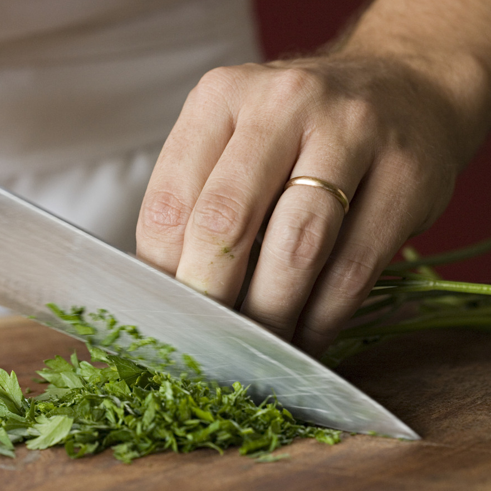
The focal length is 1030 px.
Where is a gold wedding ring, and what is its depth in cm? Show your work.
Position in the image: (322, 186)
Opposite edges: (291, 178), (348, 200)
Span in pixels = sqrt((348 - 291)^2 + (200 - 178)^2) = 61 px
Real span ≈ 1.9 cm
Distance from the camera = focal length * real span / span in pixels = 1030 * 1.9 / 61 = 32.1 cm
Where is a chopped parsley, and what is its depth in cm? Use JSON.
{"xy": [116, 406], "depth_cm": 32.3}
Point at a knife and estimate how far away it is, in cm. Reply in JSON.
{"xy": [83, 275], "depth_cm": 35.4}
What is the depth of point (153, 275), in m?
0.333
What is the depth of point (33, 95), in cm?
52.4
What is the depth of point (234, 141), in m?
0.329
